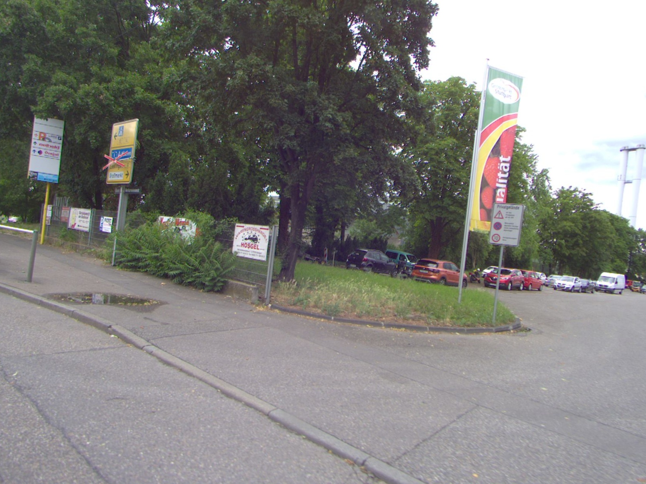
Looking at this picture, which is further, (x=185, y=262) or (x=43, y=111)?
(x=43, y=111)

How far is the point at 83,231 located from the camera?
1539 centimetres

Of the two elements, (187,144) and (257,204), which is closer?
(257,204)

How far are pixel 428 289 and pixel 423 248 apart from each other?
26.3m

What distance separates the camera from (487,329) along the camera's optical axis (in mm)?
8899

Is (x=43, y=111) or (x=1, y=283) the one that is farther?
(x=43, y=111)

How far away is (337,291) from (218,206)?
437 cm

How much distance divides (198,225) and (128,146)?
12.1ft

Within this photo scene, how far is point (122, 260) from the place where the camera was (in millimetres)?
11279

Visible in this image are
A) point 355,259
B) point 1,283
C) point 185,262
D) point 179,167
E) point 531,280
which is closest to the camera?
point 1,283

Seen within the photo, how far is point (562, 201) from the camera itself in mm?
69936

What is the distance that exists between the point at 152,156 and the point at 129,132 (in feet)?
12.4

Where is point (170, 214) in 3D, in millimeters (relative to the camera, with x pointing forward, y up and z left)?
(11908, 768, 4519)

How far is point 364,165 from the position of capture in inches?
354

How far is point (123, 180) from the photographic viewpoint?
1154 cm

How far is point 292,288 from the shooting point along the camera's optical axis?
29.6 feet

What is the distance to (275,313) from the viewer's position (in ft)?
24.8

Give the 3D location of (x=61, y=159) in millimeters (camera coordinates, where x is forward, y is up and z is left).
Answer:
(16859, 3287, 10896)

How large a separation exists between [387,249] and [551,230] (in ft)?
162

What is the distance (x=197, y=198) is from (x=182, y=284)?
114 inches

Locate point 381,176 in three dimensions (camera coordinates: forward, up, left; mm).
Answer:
(9328, 1481, -1367)

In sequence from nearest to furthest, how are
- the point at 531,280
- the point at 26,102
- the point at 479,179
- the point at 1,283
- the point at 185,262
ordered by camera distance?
the point at 1,283, the point at 185,262, the point at 479,179, the point at 26,102, the point at 531,280

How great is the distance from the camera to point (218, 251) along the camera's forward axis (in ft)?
29.6
